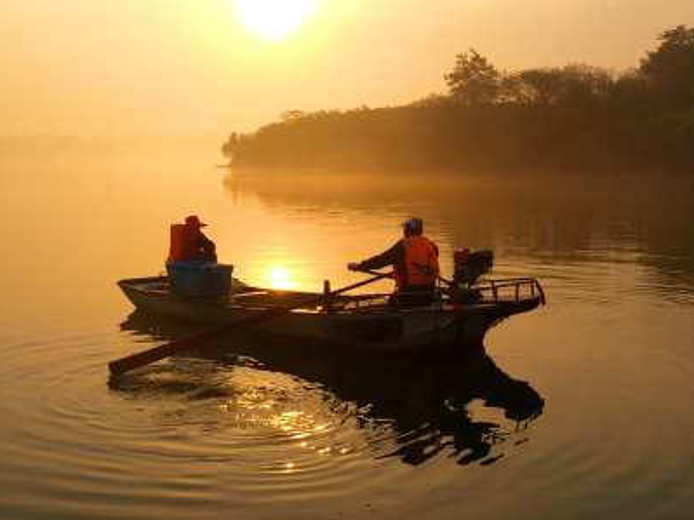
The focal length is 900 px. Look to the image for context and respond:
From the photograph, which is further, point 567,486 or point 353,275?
point 353,275

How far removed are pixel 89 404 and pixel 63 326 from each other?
536 centimetres

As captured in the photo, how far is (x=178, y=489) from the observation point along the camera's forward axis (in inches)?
327

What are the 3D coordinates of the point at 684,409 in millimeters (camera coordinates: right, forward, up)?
(3965, 10716, -1763)

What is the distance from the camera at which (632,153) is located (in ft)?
235

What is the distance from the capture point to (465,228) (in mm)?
34074

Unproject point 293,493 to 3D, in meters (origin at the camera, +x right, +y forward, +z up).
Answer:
(-0.50, 8.22, -2.15)

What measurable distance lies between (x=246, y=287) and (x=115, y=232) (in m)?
20.7

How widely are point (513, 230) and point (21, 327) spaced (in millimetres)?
20834

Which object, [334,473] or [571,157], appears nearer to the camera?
[334,473]

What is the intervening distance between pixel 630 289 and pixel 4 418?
43.5 feet

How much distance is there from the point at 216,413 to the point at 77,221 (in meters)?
32.5

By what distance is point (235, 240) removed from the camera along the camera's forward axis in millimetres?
31853

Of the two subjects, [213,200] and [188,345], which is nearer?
[188,345]

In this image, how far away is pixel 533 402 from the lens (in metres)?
11.2

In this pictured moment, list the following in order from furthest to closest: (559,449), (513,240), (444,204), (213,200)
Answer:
(213,200) → (444,204) → (513,240) → (559,449)

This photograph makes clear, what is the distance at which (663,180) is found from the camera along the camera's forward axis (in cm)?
6620

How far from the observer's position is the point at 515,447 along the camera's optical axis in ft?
31.4

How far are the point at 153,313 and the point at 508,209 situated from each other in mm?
28569

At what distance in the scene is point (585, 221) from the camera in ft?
117

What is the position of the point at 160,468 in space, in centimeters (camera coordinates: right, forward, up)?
(-185, 881, -207)

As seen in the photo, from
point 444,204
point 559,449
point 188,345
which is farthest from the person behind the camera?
point 444,204

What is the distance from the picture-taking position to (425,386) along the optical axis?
12.3 meters
